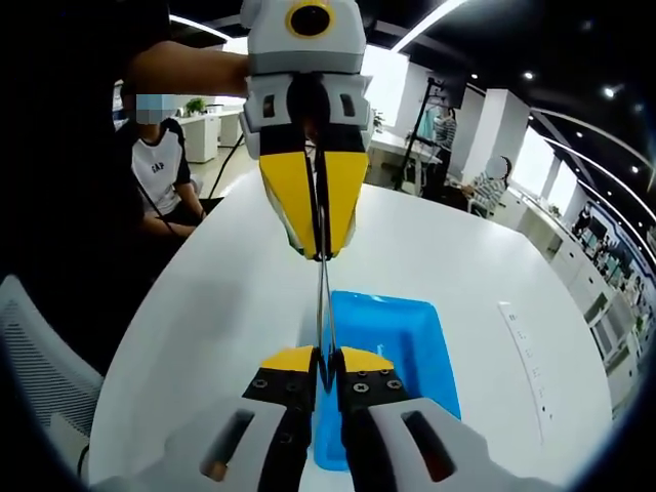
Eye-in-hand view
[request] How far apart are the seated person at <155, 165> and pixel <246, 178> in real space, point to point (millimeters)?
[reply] 414 millimeters.
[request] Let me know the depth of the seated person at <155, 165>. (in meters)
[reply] 0.547 meters.
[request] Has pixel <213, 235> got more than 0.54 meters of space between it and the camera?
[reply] Nope.
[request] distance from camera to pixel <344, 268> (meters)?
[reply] 0.328 meters.
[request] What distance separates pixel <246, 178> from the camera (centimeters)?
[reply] 53.6 centimeters.
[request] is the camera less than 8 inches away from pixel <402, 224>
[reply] Nope.
